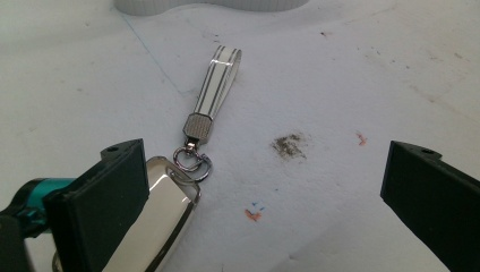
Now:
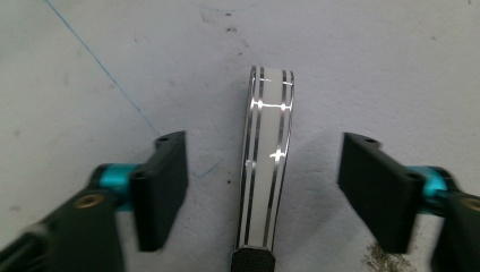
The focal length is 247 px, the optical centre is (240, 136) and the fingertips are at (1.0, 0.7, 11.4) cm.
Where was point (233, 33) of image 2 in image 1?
[217, 43]
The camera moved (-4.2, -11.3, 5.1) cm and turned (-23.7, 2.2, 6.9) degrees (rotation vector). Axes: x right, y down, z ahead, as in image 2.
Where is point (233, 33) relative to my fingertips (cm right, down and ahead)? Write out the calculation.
In image 1: (217, 43)
Lens distortion: small
Corrected for the turn = (217, 43) rotated by (23.7, -2.2, -6.9) degrees = (177, -100)
Parallax in y = -100 - 33 = -133 px
Pixels from centre = -100 - 136 = -236 px
Depth = (focal length × move down - pixels from centre × move ahead) / parallax = (247 × (-11.3) - (-236) × 5.1) / (-133) = (-2791.1 - (-1203.6)) / (-133) = -1587.5 / (-133) = 11.9 cm
Right of the camera = (x - centre x) × depth / focal length = (233 - 240) × 11.9 / 247 = -0.3 cm
Down from the camera = (y - centre y) × depth / focal length = (33 - 136) × 11.9 / 247 = -5.0 cm
From the fingertips = (right, down, depth) - fingertips = (-0.3, -5.0, 11.9) - (1.0, 0.7, 11.4) = (-1.3, -5.7, 0.5) cm
Is that point where the fingertips would close? no
